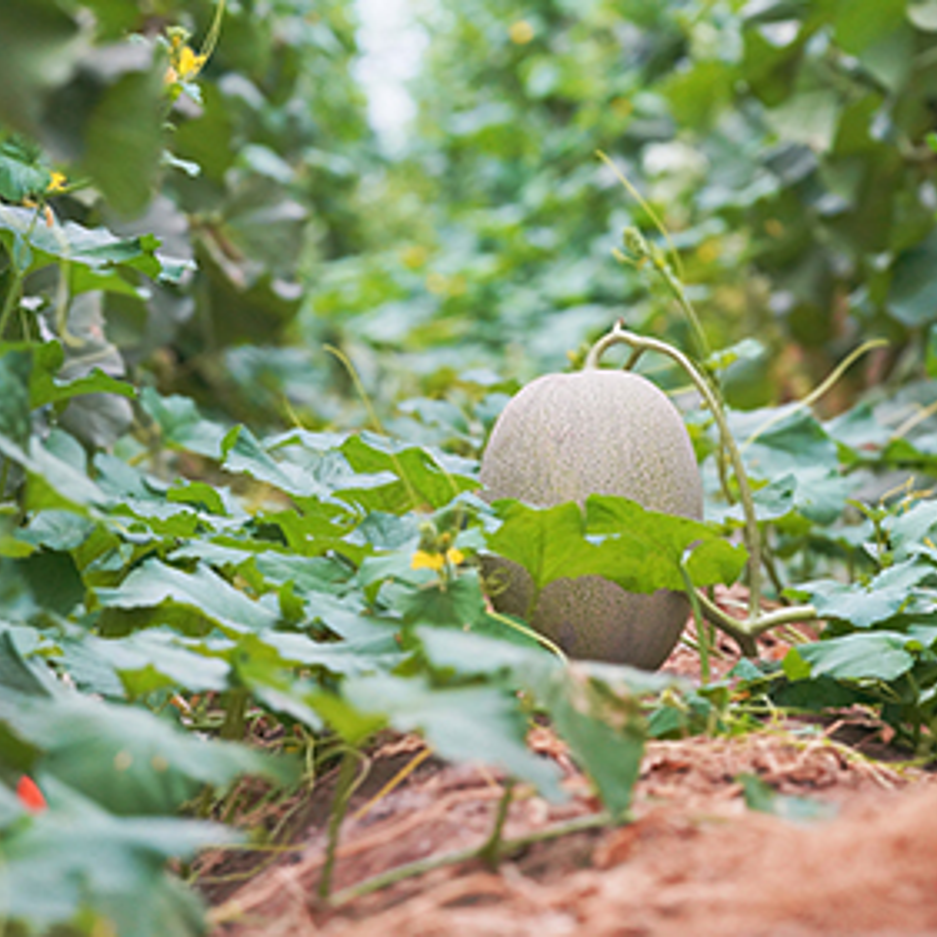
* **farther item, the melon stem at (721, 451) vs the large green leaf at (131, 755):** melon stem
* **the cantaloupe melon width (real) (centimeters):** 12.7
